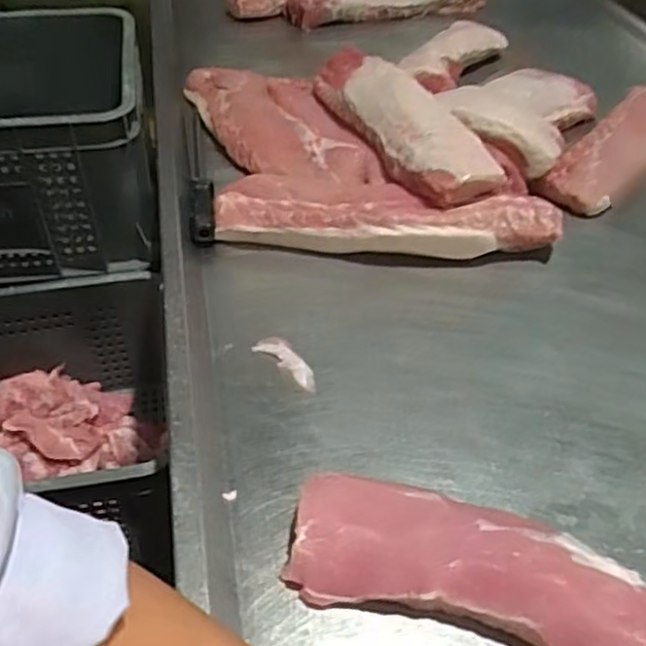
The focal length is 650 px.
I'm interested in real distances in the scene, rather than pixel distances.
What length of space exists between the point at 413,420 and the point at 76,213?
21.31 inches

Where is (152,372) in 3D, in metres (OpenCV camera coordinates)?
(-0.291, 0.084, 1.104)

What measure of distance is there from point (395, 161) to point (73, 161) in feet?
1.430

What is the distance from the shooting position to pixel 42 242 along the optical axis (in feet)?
3.023

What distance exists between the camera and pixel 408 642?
1.765ft

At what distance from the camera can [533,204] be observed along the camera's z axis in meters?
0.921

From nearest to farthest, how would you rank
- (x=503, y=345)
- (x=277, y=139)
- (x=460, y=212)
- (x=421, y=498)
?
1. (x=421, y=498)
2. (x=503, y=345)
3. (x=460, y=212)
4. (x=277, y=139)

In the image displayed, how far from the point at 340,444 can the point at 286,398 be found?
3.19 inches

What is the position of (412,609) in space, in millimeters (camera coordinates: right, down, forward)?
(77, 246, 558)

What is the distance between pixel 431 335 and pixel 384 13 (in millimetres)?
1143

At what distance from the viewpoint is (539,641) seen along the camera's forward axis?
517 mm

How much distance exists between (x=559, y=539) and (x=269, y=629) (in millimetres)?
257

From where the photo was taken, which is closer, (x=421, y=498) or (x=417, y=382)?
(x=421, y=498)

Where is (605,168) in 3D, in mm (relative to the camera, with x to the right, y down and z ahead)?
(452, -247, 1038)

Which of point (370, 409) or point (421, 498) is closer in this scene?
point (421, 498)

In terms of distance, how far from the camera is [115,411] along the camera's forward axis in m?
1.056

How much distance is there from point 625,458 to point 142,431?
27.00 inches

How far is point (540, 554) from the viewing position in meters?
0.542

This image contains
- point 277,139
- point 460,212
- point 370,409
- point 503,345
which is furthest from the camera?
point 277,139

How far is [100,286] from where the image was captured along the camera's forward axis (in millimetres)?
954

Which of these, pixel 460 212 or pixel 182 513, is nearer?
pixel 182 513

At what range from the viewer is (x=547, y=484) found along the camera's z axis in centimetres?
65.6

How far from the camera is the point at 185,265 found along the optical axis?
0.859 metres
